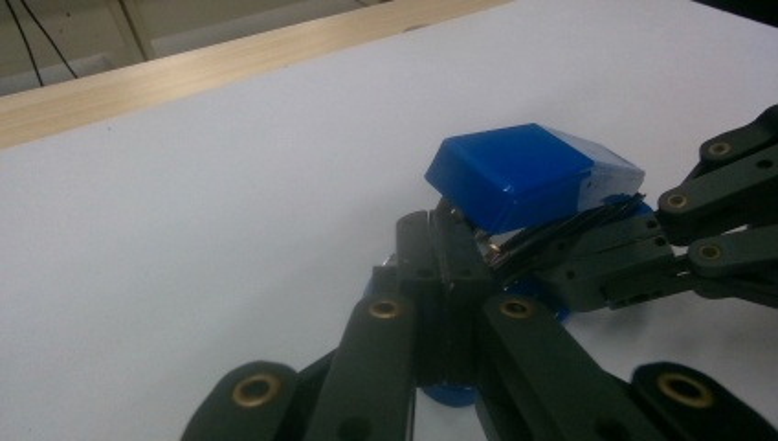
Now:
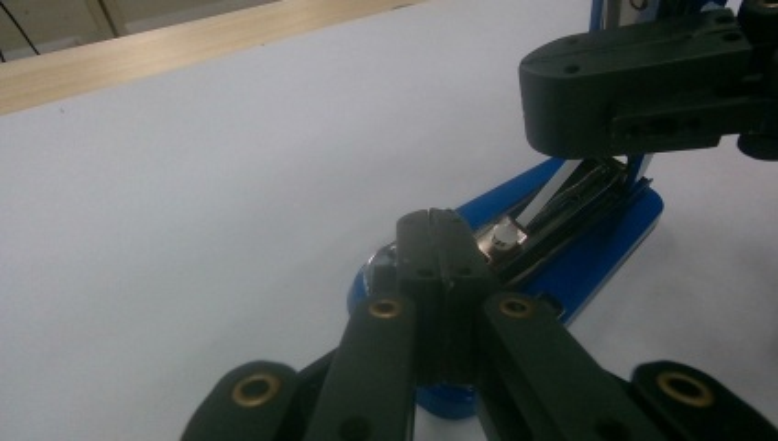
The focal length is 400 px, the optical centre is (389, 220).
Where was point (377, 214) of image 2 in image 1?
[388, 224]
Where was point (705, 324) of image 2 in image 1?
[691, 328]
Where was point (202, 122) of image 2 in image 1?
[230, 139]
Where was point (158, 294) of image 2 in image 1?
[193, 294]
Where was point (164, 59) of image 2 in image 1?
[193, 80]
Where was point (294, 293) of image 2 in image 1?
[313, 294]
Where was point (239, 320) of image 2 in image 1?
[264, 317]
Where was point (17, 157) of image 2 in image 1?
[70, 171]
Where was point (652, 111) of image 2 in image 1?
moved
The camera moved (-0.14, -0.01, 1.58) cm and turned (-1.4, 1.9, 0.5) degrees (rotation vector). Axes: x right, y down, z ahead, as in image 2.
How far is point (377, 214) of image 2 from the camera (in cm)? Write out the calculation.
Match in image 1: (388, 224)
Lens distortion: small
Without the rotation = (388, 224) rotated by (1.4, -1.9, -0.5) degrees = (375, 214)
Parallax in x = 375 - 377 = -2 px, too small to triangulate
Depth by eye: about 16.4 cm
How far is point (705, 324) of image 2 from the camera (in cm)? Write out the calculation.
Match in image 1: (691, 328)
Lens distortion: small
Without the rotation = (691, 328) rotated by (1.4, -1.9, -0.5) degrees = (670, 313)
Parallax in x = 670 - 705 = -35 px
Pixels from centre = 670 - 389 = 281 px
Depth = (focal length * move right - pixels from centre * move ahead) / parallax = (400 * (-0.14) - 281 * 1.58) / (-35) = (-56 - 443.98) / (-35) = -499.98 / (-35) = 14.3 cm
